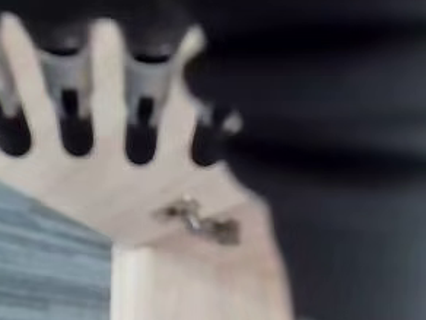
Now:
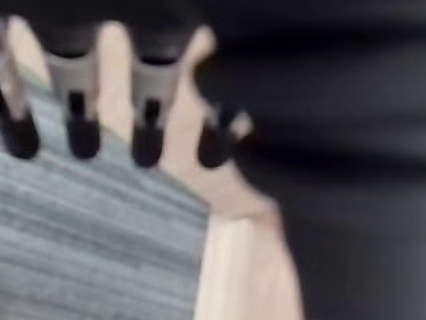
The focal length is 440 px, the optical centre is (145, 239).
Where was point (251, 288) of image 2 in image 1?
[159, 312]
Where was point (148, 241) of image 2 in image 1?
[53, 281]
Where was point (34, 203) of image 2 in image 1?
out of view
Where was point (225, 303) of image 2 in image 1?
out of view
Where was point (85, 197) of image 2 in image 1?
out of view
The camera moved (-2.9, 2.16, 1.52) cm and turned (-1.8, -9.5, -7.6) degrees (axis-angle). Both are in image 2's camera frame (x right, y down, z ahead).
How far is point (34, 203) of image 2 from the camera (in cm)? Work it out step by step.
Match in image 1: out of view, so can't triangulate
Depth by eye ~ 44.9 cm
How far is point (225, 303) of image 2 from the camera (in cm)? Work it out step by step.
Match in image 1: out of view, so can't triangulate
Depth by eye ~ 50.0 cm
